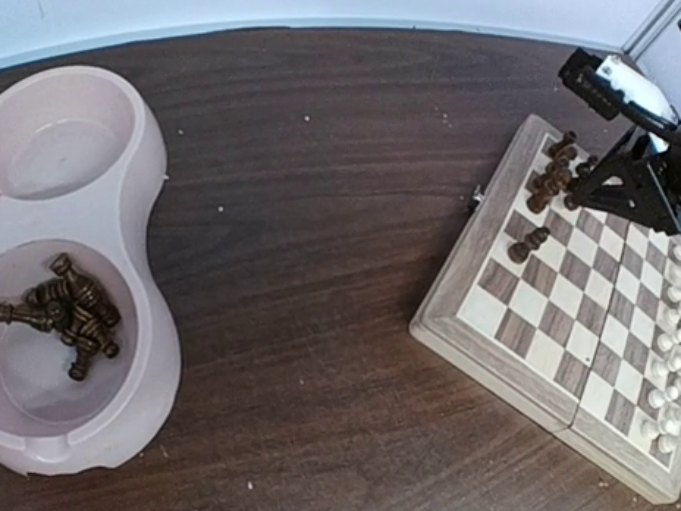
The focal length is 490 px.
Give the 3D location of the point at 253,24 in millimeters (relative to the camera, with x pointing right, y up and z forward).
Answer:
(-93, 250, 490)

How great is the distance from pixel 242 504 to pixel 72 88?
0.34m

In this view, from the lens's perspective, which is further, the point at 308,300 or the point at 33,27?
the point at 33,27

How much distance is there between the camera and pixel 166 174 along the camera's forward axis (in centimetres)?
37.2

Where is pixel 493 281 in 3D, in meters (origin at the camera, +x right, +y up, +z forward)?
(0.118, -0.019, 0.368)

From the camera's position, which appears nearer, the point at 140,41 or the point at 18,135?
the point at 18,135

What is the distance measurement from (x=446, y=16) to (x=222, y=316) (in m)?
0.48

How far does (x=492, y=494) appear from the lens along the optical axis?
31.4cm

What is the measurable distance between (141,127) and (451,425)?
30.6cm

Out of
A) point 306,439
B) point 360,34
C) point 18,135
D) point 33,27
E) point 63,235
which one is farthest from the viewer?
point 360,34

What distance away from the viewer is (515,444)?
0.34 meters

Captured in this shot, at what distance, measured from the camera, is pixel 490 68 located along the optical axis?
545 millimetres

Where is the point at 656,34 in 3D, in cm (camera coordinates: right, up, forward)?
(54.0, 39.5, 68.0)

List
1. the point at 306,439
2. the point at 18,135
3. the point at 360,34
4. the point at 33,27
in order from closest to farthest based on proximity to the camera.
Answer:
the point at 306,439
the point at 18,135
the point at 33,27
the point at 360,34

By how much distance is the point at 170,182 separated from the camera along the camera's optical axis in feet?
1.21

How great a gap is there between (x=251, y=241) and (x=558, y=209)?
0.28 meters

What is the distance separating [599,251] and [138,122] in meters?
0.40

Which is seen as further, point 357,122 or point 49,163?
point 357,122

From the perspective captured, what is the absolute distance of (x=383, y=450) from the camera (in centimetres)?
31.3

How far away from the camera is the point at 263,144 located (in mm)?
407

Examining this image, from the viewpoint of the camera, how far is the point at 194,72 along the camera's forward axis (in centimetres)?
42.9

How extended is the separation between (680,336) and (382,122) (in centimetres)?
33.8

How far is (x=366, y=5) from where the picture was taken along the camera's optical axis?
53.3 cm
